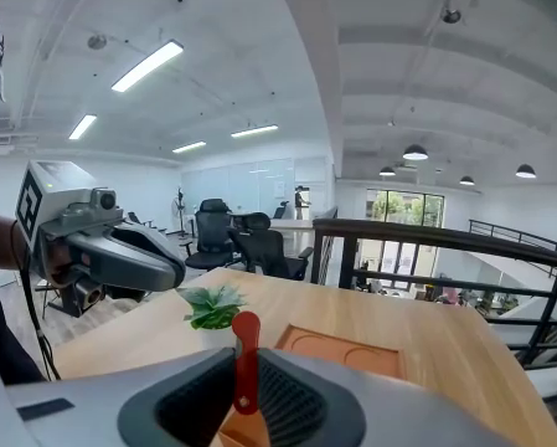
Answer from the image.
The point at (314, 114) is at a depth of 469.5 centimetres.
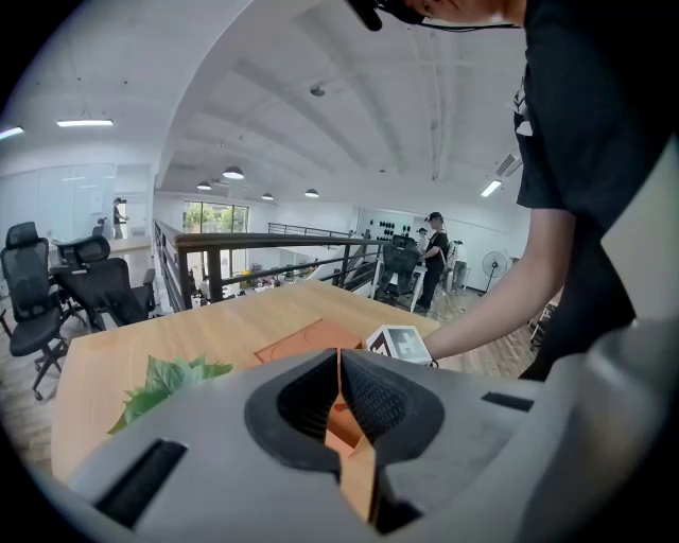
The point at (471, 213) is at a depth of 395.4 centimetres.
